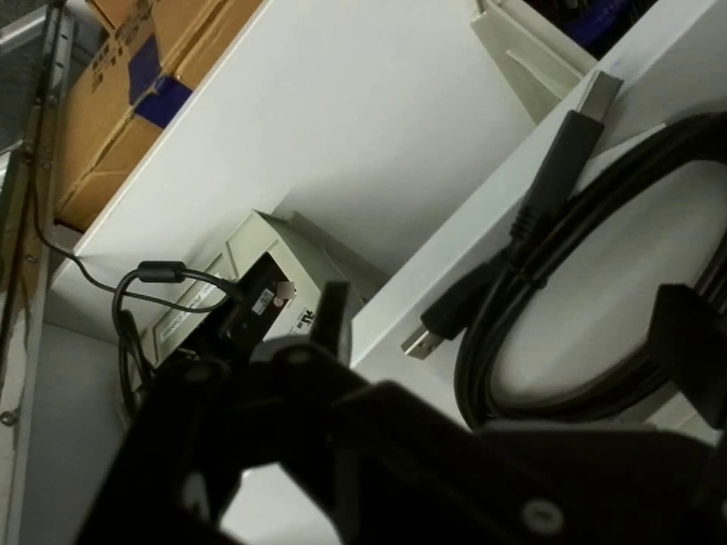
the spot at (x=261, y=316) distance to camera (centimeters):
45.2
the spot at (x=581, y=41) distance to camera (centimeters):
43.9
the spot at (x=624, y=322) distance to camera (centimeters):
25.4
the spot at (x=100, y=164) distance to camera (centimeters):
61.0
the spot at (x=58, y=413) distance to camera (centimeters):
50.1
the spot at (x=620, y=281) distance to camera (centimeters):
23.6
